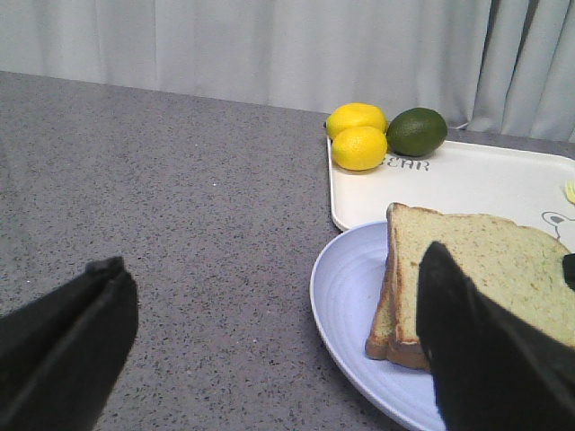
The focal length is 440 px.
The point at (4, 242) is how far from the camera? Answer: It's roughly 38.5 cm from the lens.
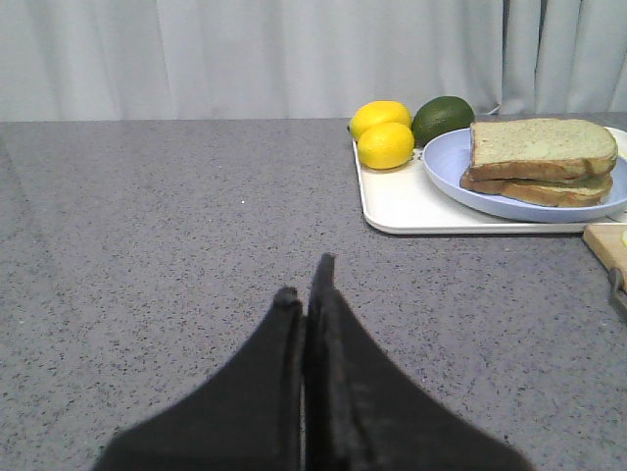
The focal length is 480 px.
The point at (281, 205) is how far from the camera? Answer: It's roughly 53.9 cm from the lens.
